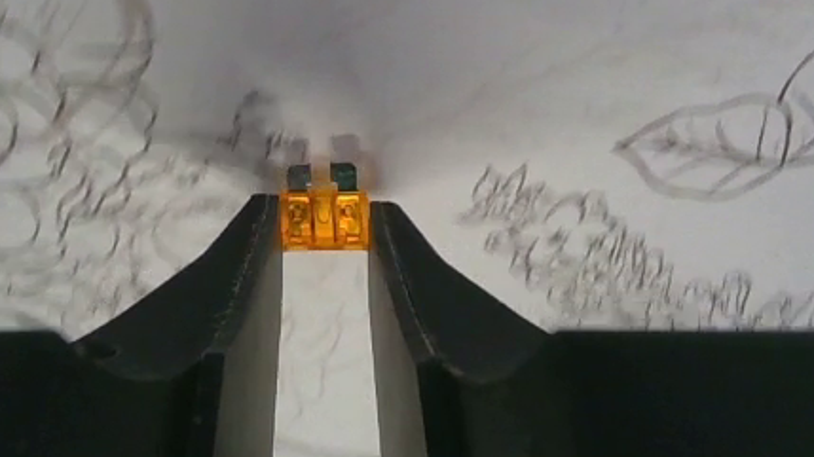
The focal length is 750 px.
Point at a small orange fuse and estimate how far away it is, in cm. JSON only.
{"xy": [323, 217], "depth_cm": 15.1}
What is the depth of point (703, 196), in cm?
16.8
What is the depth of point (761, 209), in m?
0.172
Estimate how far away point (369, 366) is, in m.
0.185
